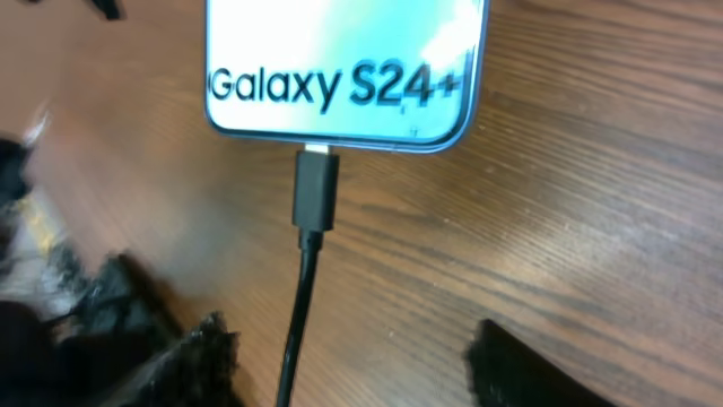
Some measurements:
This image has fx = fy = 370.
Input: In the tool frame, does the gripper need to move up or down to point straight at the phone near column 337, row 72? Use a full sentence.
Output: In the end effector's frame, pointing straight at the phone near column 337, row 72 requires the gripper to move up.
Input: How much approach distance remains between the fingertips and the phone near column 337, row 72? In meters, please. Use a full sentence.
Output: The forward distance from the fingertips along the tool axis to the phone near column 337, row 72 is 0.013 meters.
